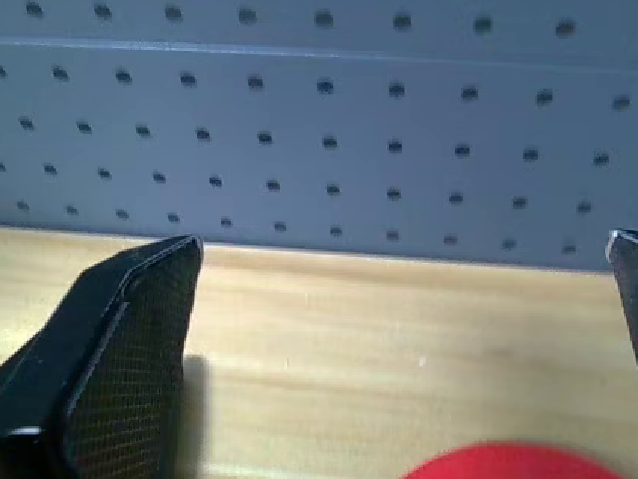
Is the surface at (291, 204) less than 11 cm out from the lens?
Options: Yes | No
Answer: No
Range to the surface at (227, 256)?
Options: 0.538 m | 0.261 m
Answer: 0.261 m
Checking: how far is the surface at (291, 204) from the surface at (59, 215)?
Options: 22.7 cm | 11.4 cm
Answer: 11.4 cm
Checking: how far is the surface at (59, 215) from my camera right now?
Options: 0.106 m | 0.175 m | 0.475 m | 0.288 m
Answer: 0.288 m
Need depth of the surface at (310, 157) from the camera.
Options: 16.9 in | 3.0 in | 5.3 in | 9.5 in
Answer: 9.5 in
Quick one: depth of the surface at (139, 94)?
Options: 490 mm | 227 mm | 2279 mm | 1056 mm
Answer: 227 mm
